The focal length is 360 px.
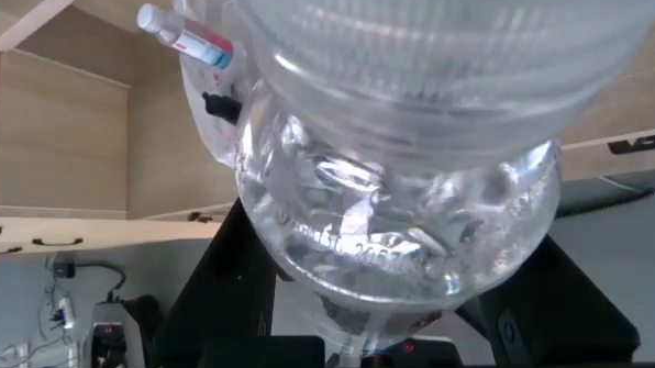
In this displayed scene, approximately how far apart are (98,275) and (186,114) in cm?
189.5

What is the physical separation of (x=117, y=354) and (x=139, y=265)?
445mm

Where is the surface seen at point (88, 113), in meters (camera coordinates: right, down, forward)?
(-0.539, -0.159, 0.808)

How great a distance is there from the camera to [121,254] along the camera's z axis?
2039mm

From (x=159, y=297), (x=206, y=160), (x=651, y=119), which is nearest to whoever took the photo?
(x=651, y=119)

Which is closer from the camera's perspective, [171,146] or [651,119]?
[651,119]

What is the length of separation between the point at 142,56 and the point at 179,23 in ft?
1.195

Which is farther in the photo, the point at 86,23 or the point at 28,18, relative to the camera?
the point at 86,23

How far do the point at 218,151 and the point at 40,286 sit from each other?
2.685 metres

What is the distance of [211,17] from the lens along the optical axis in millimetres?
599

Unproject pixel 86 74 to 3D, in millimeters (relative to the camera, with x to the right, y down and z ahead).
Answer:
(-540, -246, 800)

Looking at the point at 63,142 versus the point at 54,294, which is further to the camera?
the point at 54,294

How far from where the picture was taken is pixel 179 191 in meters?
0.744

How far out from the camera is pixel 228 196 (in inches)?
26.25

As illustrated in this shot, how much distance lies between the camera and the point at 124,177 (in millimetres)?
860

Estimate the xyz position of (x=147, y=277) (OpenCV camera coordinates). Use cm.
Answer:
(-95.4, 49.6, 190.6)

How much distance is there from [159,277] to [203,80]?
59.82 inches

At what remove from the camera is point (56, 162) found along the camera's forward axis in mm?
745

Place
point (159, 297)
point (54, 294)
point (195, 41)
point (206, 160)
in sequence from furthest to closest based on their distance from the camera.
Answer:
point (54, 294) → point (159, 297) → point (206, 160) → point (195, 41)

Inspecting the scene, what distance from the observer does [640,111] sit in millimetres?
379

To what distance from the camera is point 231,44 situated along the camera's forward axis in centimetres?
63.8

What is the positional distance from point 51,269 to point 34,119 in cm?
226.3

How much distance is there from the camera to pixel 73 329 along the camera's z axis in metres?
2.264
